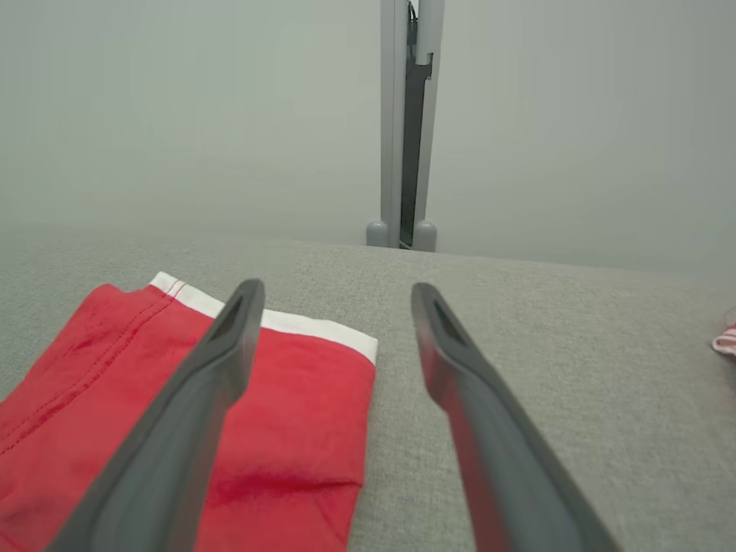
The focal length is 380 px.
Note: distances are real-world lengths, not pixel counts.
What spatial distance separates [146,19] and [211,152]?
215mm

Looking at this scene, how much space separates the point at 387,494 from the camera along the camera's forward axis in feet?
0.548

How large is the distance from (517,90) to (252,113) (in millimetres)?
413

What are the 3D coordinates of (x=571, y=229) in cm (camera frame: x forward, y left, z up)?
(65.4, -33.9, 7.7)

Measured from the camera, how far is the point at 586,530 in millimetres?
52

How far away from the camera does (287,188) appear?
0.702 metres

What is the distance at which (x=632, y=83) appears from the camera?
20.72 inches

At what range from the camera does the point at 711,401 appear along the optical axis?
0.215m

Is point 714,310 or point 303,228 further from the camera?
point 303,228

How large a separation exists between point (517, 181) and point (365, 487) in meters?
0.574

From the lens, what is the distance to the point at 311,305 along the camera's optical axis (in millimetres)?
288

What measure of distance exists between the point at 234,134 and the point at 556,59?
50.4 cm

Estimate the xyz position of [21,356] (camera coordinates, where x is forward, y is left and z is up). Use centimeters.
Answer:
(23.0, 23.5, -5.4)

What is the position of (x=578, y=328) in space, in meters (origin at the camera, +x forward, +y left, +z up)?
(0.272, -0.148, -0.037)

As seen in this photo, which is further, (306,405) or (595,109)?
(595,109)

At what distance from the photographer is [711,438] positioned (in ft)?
0.636

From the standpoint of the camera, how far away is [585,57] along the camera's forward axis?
1.711 ft

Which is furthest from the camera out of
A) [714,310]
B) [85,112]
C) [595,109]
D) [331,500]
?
[85,112]

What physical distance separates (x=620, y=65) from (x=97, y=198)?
977 mm

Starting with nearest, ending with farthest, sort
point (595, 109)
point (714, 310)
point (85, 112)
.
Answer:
1. point (714, 310)
2. point (595, 109)
3. point (85, 112)

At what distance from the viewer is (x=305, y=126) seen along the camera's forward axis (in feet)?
2.080

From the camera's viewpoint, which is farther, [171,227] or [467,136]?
[171,227]

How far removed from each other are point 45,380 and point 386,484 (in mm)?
166
